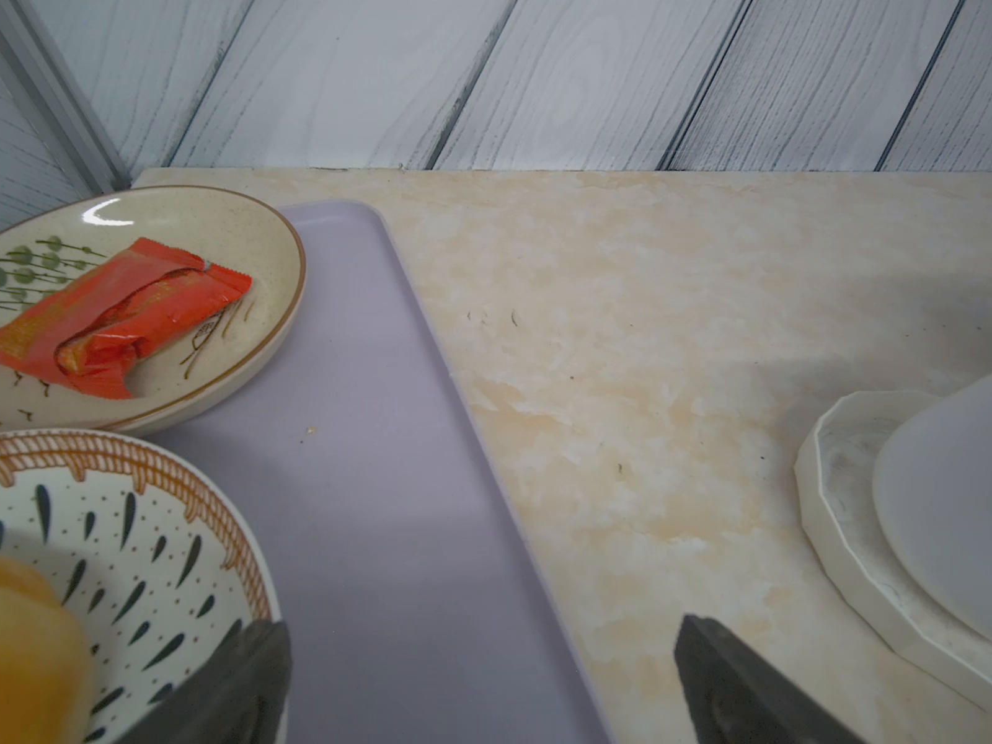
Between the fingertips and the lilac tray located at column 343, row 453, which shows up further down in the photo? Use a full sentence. The fingertips are further down in the photo.
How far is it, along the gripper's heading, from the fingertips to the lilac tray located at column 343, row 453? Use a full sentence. The gripper's remaining advance to be level with the lilac tray is 9.8 cm.
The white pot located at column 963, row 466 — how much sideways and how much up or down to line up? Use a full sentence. In the wrist camera view, aligning the jaws with the white pot takes a move of 17.1 cm to the right and 0.3 cm up.
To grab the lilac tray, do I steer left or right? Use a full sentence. Horizontally, the lilac tray is offset from the gripper to the left.
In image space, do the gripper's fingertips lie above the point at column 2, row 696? Yes.
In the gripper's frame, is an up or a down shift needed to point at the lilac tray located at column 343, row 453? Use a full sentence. For pointing at the lilac tray located at column 343, row 453, the required vertical shift in the gripper frame is down.
